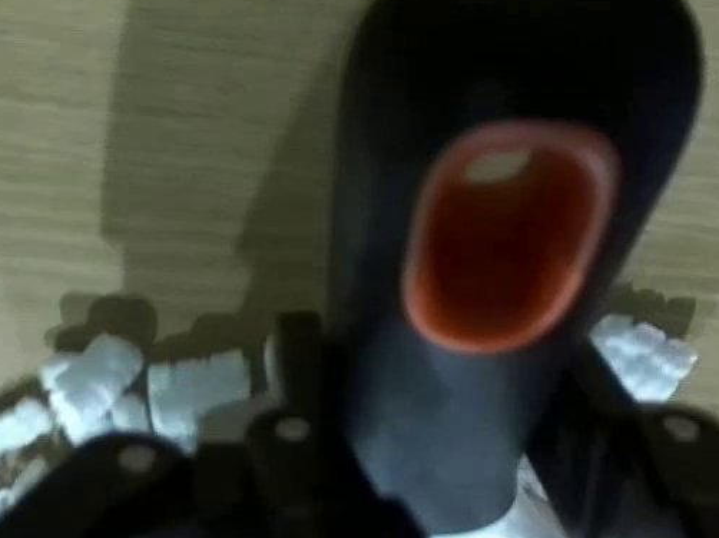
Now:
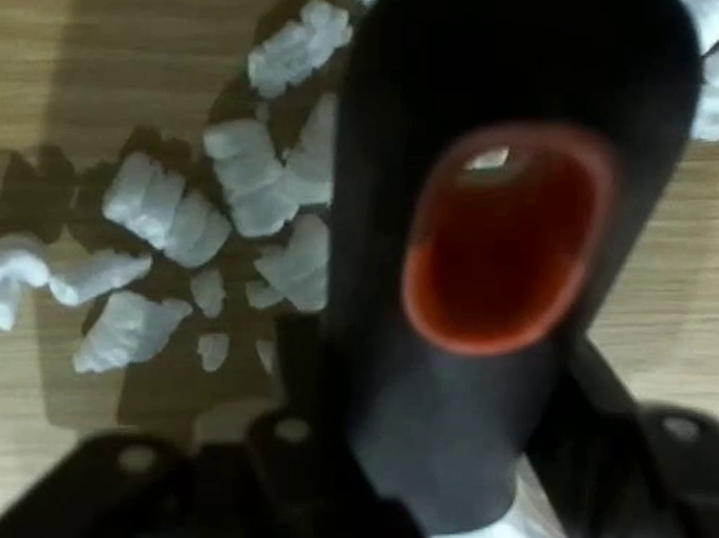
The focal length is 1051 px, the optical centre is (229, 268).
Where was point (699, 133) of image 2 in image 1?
hidden
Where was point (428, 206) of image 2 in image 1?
on the gripper
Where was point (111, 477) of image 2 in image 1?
on the gripper
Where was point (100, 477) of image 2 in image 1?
on the gripper
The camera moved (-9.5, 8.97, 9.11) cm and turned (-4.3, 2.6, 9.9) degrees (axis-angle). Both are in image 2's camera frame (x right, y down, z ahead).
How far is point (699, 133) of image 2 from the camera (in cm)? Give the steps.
In image 1: hidden, so can't triangulate
Estimated depth ~ 26.0 cm
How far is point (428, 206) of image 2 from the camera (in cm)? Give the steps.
In image 1: it moves with the camera, so can't triangulate
Estimated depth ~ 10.9 cm
